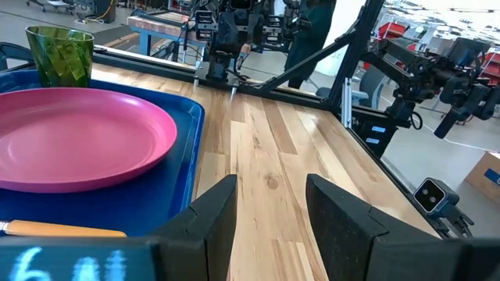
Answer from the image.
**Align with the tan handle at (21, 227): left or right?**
left

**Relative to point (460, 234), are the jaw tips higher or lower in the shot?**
higher

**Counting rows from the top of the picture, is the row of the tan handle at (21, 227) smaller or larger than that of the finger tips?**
larger

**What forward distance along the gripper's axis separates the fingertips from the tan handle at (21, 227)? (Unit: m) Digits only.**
0.085

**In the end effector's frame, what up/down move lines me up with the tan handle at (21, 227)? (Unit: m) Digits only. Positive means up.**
-0.090

